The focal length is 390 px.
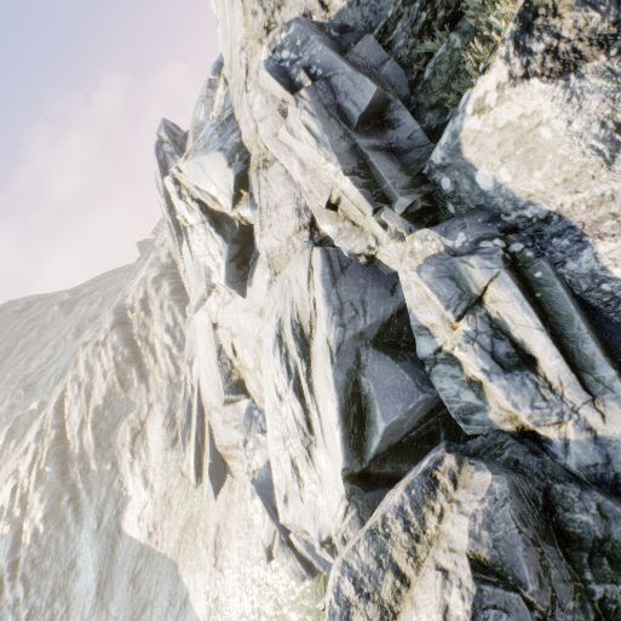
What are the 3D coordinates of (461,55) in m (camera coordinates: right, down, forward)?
(1.94, -3.27, 4.63)

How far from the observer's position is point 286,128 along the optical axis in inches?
237

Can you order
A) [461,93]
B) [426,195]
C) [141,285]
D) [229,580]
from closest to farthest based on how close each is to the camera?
[461,93]
[426,195]
[229,580]
[141,285]

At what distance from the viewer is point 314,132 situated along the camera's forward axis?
18.6 ft

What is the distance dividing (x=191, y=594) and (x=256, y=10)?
18937 millimetres

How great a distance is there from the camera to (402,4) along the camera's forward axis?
5.62 m

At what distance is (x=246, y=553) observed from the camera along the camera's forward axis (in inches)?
537

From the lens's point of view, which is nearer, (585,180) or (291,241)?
(585,180)

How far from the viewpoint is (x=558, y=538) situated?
3.91m

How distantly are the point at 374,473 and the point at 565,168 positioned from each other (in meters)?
5.03

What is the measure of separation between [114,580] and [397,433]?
2163 centimetres

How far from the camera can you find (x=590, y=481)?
13.7ft

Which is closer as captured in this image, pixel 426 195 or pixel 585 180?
pixel 585 180

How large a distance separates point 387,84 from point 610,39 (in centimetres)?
300

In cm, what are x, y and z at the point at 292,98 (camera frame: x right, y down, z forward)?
(-28, -339, 601)

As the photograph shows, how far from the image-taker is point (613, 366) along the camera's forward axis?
399cm

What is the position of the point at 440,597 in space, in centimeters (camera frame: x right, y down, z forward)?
(126, 274, 380)

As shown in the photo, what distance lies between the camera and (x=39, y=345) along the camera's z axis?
71969mm

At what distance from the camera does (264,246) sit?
9.97 metres

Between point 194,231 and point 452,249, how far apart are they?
1019 cm

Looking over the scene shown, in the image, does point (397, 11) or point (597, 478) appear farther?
point (397, 11)

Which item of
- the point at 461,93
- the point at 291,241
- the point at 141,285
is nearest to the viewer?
the point at 461,93

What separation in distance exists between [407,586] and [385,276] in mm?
4528
